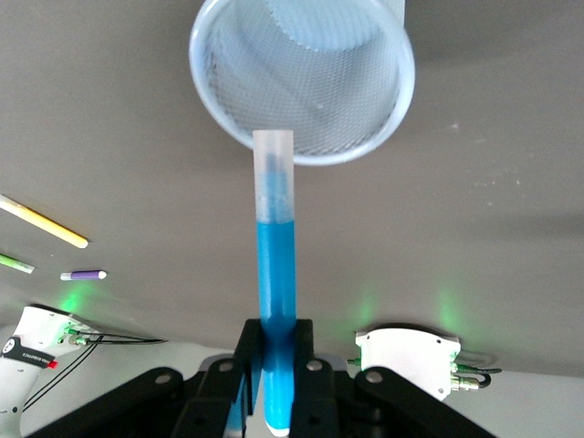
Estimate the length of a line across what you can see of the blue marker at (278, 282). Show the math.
Real size ≈ 1.4 cm
Edge pixels: (259, 283), (295, 282)
Apparent size = √((295 - 259)² + (283 - 282)²) = 36 px
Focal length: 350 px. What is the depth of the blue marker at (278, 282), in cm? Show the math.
Depth = focal length × real size / apparent size = 350 × 1.4 / 36 = 13.6 cm
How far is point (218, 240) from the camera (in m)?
0.48
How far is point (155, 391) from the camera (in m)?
0.10
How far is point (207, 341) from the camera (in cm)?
101.4
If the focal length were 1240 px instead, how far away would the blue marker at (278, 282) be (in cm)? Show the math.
Depth = focal length × real size / apparent size = 1240 × 1.4 / 36 = 48.2 cm
